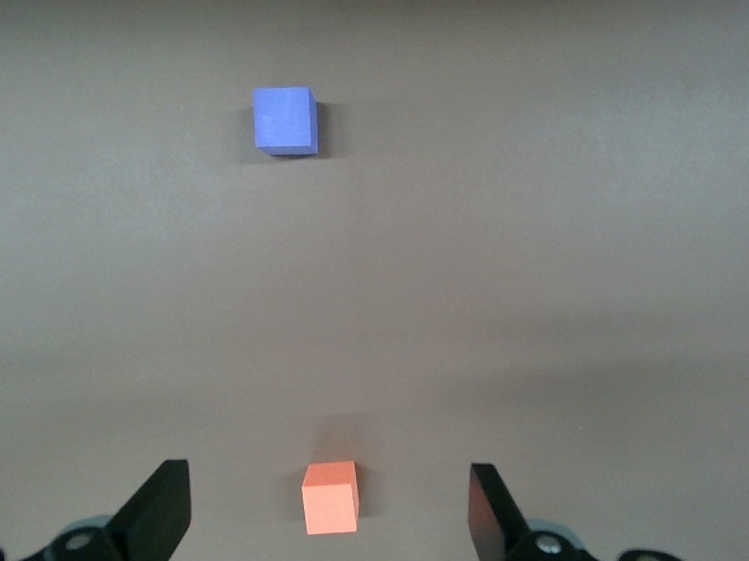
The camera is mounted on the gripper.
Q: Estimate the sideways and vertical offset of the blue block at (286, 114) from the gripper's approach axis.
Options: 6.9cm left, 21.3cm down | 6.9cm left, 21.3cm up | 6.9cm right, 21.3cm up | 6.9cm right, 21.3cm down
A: 6.9cm left, 21.3cm up
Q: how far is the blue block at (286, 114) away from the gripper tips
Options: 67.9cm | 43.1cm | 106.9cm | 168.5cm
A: 43.1cm
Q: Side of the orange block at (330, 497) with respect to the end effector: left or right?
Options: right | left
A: left
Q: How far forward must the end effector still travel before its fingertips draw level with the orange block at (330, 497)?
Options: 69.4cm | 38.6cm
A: 38.6cm
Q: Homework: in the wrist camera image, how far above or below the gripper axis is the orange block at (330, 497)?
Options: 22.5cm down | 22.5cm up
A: 22.5cm down
